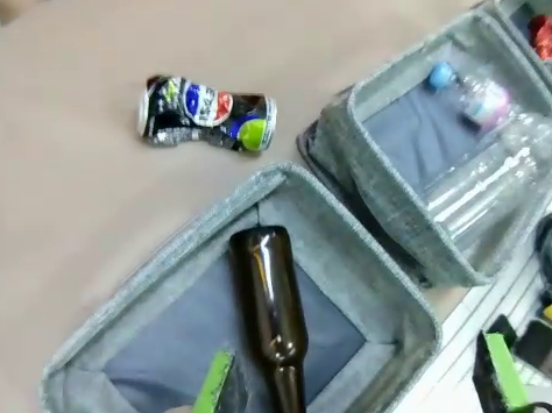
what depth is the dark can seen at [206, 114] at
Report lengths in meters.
0.387 m
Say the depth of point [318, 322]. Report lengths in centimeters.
39.7 cm
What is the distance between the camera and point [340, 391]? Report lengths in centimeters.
37.9 cm
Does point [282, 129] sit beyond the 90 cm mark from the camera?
Nope
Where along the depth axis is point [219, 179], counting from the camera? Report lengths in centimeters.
41.8 cm
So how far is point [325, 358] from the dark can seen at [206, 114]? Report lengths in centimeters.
25.9 cm
